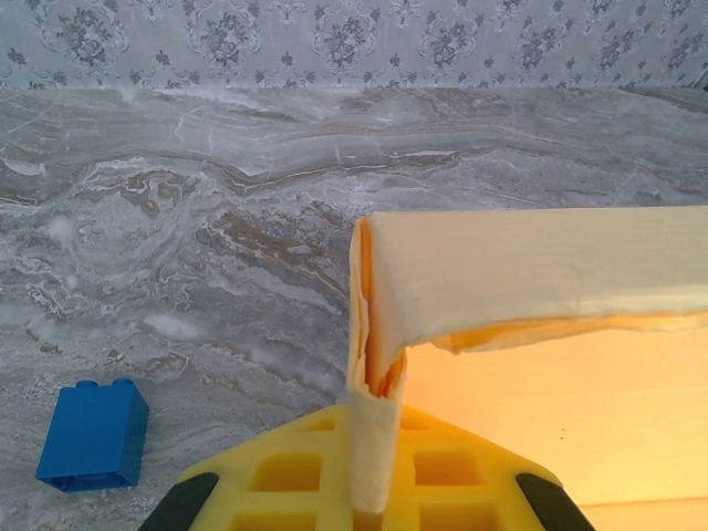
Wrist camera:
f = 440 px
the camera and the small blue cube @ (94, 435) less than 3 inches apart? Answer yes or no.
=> No.
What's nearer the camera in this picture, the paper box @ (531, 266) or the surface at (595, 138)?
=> The paper box @ (531, 266).
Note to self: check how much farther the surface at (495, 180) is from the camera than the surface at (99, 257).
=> 4.4 inches.
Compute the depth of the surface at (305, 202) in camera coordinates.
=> 13.3 inches.
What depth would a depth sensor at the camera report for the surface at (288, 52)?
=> 16.8 inches.
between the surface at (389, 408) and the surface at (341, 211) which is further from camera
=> The surface at (341, 211).
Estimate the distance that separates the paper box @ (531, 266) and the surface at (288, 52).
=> 16.9 inches.
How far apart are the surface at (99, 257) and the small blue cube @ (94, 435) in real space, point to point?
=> 5.2 inches.
